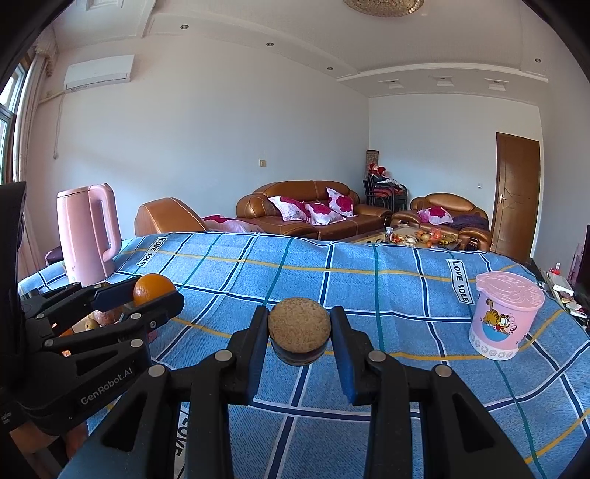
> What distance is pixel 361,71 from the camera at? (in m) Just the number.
2.78
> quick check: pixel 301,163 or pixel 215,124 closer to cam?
pixel 215,124
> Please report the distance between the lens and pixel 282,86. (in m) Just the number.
2.55
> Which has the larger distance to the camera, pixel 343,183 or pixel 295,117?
pixel 343,183
